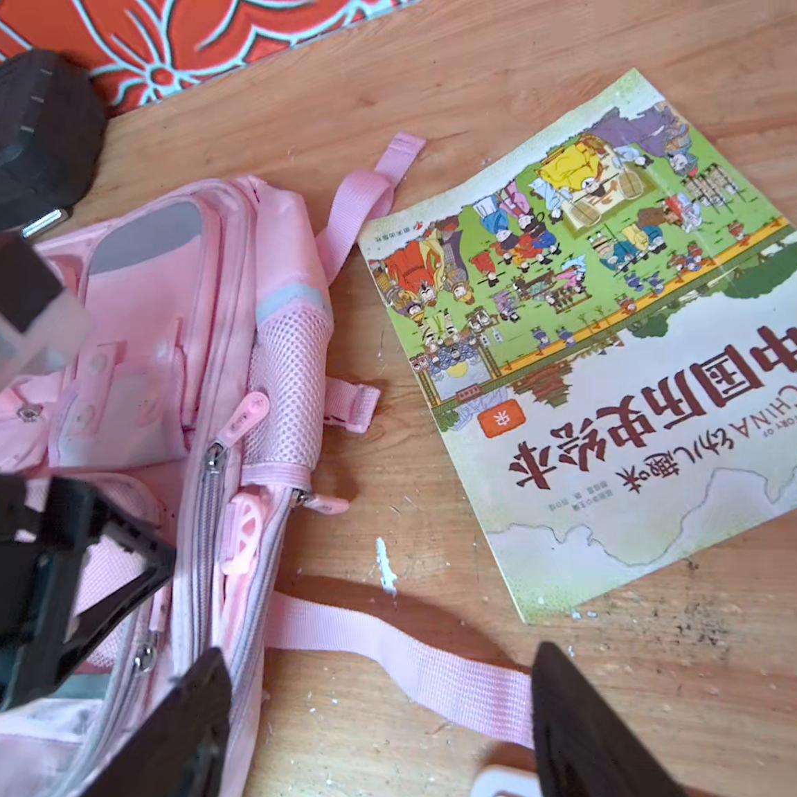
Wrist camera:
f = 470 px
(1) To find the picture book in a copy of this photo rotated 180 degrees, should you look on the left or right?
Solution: left
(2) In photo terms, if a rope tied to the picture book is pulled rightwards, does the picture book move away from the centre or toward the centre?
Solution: away from the centre
